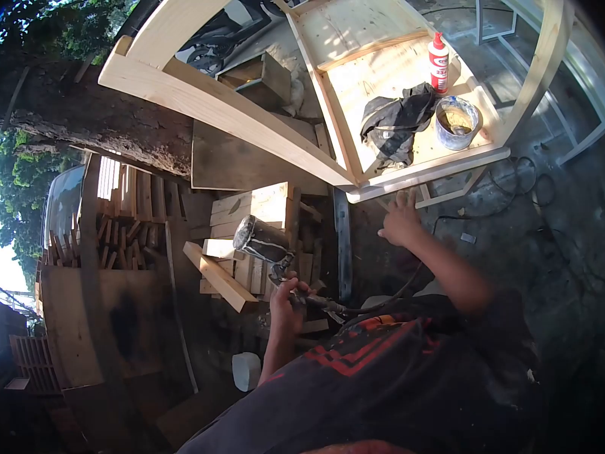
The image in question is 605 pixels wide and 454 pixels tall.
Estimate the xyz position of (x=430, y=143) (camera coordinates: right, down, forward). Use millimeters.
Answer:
(409, -264, 623)

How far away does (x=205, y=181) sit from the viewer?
3.368 feet

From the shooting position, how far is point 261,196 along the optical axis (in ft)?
3.87

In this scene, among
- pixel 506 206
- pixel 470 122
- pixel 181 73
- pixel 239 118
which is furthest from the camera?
pixel 506 206

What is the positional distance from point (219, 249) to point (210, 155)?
503 millimetres

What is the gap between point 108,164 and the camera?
1452 millimetres

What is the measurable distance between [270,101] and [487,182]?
150.5cm

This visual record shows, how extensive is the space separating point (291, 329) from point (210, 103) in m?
0.42

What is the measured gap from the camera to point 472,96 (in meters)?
0.53

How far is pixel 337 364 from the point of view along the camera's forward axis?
0.25 m

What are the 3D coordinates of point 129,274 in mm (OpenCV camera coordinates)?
(-957, 270, 1013)

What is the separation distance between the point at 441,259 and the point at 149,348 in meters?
1.36

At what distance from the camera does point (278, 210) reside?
108.2cm

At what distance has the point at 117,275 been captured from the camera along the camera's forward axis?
3.041ft

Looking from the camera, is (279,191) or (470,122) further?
(279,191)

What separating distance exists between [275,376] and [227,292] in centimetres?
60.7

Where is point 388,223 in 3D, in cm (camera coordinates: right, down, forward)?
(20.6, -0.8, 53.1)

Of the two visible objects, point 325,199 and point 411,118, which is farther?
point 325,199

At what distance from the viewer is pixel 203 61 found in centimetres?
205.6

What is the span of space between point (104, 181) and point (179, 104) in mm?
2101

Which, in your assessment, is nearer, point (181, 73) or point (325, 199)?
point (181, 73)

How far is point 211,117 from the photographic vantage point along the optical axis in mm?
241

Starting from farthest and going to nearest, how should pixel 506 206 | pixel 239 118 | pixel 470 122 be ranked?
pixel 506 206 > pixel 470 122 > pixel 239 118
